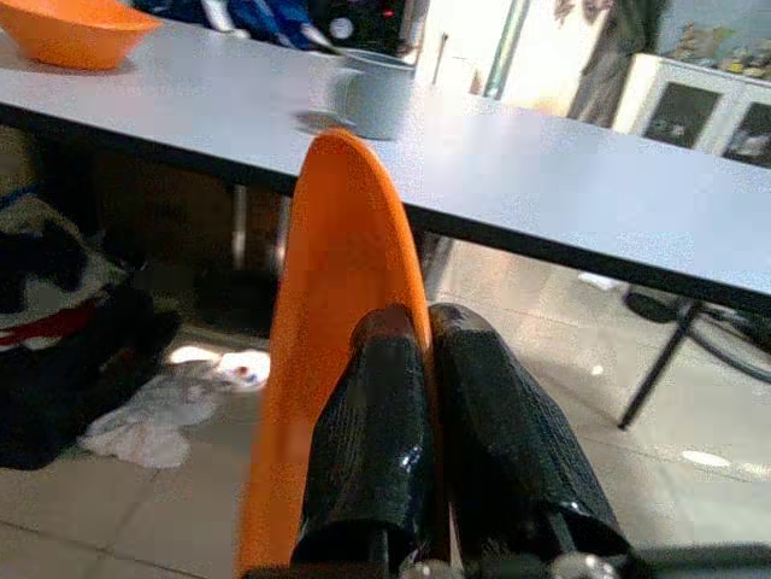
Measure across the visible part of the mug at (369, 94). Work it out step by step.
Real size ≈ 7.6 cm
Opposite edges: (333, 85), (406, 104)
Apparent size = √((406 - 333)² + (104 - 85)²) = 75 px
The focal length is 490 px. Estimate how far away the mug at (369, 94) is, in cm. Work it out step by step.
Depth = focal length × real size / apparent size = 490 × 7.6 / 75 = 49.7 cm
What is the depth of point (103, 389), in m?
0.89
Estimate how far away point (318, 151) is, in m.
0.15
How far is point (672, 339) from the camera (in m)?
1.10
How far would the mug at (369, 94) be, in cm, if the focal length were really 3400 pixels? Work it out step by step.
Depth = focal length × real size / apparent size = 3400 × 7.6 / 75 = 344.5 cm
